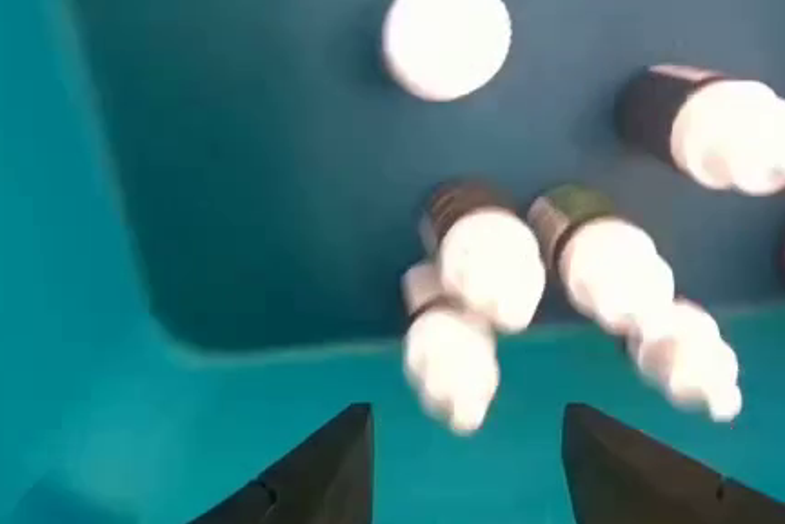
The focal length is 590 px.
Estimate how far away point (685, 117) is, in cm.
10.6
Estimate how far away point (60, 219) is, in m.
0.11
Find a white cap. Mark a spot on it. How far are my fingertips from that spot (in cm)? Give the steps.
Where the fingertips would meet: at (469, 423), depth ≈ 10.9 cm
White cap: at (444, 28), depth ≈ 8.6 cm
Forward = object depth − fingertip depth = 8.6 − 10.9 = -2.3 cm
Right of the fingertips ≈ -0.6 cm
Down from the fingertips ≈ -6.2 cm
Straight-line distance = √(forward² + right² + down²) = √((-2.3)² + (-0.6)² + (-6.2)²) = 6.6 cm
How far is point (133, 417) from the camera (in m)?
0.12
